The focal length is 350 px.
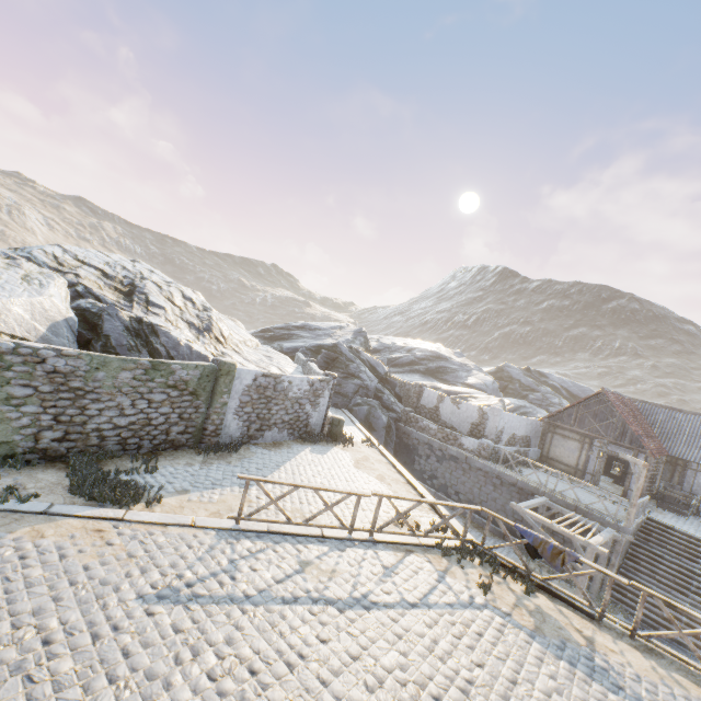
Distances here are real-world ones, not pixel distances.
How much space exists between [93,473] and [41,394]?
237 cm

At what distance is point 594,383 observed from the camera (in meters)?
78.1

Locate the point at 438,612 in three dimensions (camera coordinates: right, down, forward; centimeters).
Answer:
(183, 543, 726)

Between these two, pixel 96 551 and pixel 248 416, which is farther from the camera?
pixel 248 416

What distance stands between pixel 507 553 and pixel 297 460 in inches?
474

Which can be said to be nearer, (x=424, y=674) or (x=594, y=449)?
(x=424, y=674)

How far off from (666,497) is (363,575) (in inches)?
961

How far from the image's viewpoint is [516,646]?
270 inches

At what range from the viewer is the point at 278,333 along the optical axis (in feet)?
116

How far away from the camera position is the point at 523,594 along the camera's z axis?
340 inches

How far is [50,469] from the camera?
886cm

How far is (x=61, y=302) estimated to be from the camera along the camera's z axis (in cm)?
1195

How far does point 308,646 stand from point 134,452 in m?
8.00

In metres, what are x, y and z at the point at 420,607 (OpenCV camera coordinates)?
(1.44, 5.33, 7.28)

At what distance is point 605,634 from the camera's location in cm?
790

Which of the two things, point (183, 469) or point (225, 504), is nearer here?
point (225, 504)

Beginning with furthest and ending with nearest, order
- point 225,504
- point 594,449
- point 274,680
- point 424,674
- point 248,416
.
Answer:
point 594,449 → point 248,416 → point 225,504 → point 424,674 → point 274,680

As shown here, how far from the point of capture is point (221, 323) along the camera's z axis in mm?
21812

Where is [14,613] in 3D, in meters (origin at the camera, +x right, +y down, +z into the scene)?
(-4.84, 3.80, 5.05)

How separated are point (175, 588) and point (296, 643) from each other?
91.6 inches

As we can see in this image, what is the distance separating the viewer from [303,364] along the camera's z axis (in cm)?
2397

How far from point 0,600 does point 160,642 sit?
2.45 m

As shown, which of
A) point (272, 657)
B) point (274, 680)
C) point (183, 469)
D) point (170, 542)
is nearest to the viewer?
point (274, 680)
